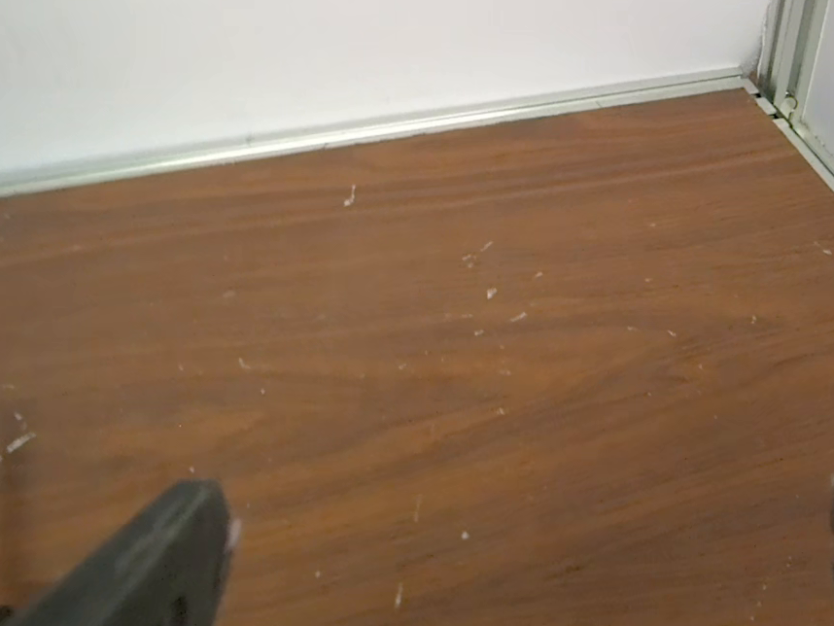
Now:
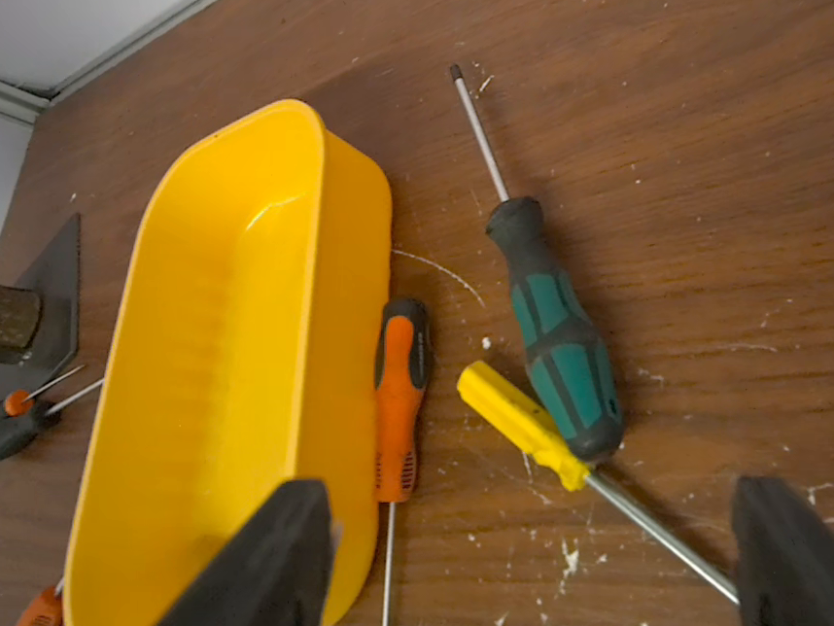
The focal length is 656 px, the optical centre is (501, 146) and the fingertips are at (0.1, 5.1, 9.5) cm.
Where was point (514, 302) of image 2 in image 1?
out of view
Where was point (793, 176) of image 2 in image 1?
[337, 603]
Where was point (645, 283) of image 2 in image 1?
out of view
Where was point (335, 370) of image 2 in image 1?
out of view
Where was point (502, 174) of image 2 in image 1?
out of view
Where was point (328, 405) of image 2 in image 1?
out of view
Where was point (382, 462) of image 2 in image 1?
out of view
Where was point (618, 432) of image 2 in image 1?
out of view
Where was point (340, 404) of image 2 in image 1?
out of view
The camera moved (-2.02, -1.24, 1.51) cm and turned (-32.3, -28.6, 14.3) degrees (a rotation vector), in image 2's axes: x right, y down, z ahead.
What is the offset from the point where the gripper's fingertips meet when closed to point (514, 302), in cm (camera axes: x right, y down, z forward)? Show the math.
Match in image 1: out of view, so can't triangulate
Depth by eye ≈ 28.2 cm
Right of the camera ≈ 0.6 cm
Down from the camera ≈ 6.3 cm
Offset = (right, down, depth) - fingertips = (0.6, 6.3, 28.2) - (0.1, 5.1, 9.5) = (0.5, 1.2, 18.7) cm
Is that point where the fingertips would close? no
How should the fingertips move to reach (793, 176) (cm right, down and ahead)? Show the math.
Match in image 1: (337, 603)
Lens distortion: small, but non-square pixels can throw off triangulation
Depth by eye ≈ 25.8 cm
Right of the camera = (x - centre x) * depth / focal length = (793 - 501) * 25.8 / 656 = 11.5 cm
Down from the camera = (y - centre y) * depth / focal length = (176 - 146) * 25.8 / 656 = 1.2 cm
Offset = (right, down, depth) - fingertips = (11.5, 1.2, 25.8) - (0.1, 5.1, 9.5) = (11.4, -3.9, 16.3) cm
Is that point where the fingertips would close? no
